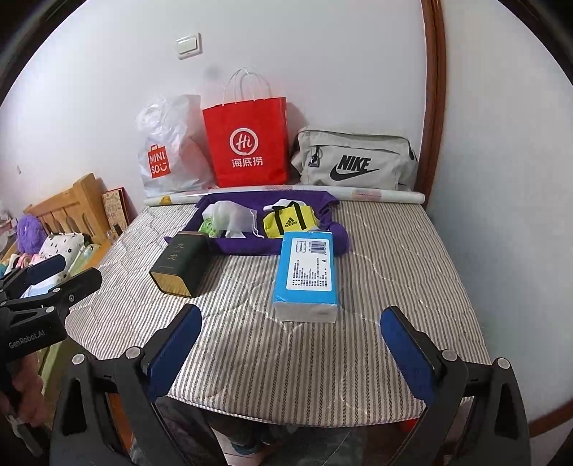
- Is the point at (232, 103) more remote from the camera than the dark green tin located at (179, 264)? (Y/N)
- Y
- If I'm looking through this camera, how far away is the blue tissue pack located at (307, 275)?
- 324 millimeters
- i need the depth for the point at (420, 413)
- 182 millimeters
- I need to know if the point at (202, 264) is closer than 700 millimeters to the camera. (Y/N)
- Y
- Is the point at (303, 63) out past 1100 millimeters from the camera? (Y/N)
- N
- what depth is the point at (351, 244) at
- 461 millimeters
